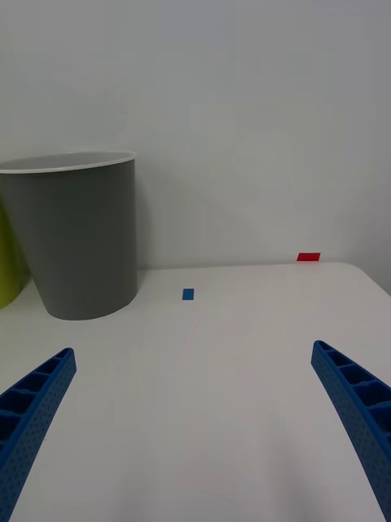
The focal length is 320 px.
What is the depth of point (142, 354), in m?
0.42
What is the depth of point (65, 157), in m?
0.55
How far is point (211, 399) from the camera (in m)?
0.35
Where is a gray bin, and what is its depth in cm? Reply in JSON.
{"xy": [76, 231], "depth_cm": 42.7}
